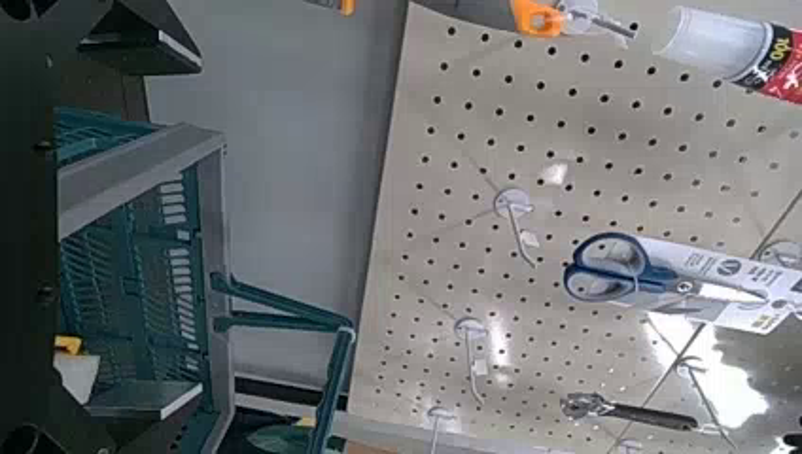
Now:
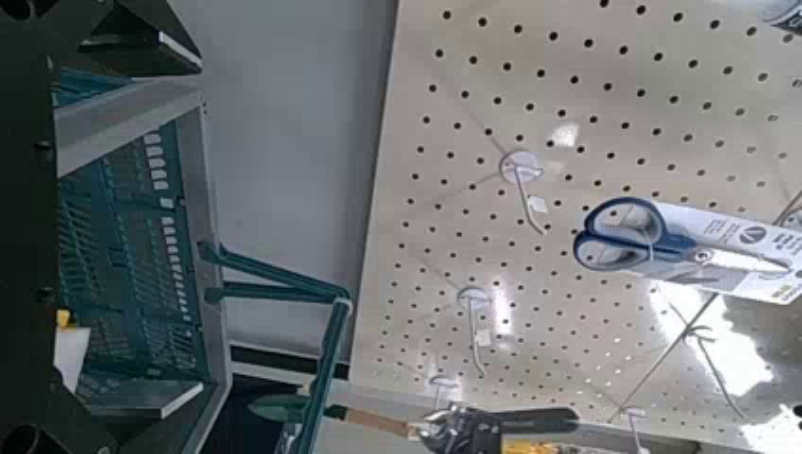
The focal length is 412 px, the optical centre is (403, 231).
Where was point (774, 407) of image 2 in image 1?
[767, 439]
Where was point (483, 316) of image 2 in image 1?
[480, 347]
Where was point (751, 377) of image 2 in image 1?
[745, 409]
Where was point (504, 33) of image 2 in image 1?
[496, 82]
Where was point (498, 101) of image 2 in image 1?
[491, 142]
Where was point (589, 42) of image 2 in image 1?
[573, 91]
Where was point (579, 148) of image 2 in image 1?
[567, 186]
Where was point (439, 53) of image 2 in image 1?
[437, 100]
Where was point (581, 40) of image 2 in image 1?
[566, 90]
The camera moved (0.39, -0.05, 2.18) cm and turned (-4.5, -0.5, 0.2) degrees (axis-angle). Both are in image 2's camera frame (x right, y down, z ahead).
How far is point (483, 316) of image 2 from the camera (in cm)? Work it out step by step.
In image 1: (480, 347)
Lens distortion: small
Corrected for the turn = (480, 347) rotated by (4.5, 0.5, -0.2) degrees = (483, 313)
Disparity in y = 313 − 316 = -3 px, too small to triangulate
Estimated depth ≈ 50.7 cm
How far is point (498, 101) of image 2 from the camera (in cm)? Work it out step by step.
In image 1: (491, 142)
Lens distortion: small
Corrected for the turn = (491, 142) rotated by (4.5, 0.5, -0.2) degrees = (496, 107)
Disparity in y = 107 − 101 = 6 px, too small to triangulate
Estimated depth ≈ 35.9 cm
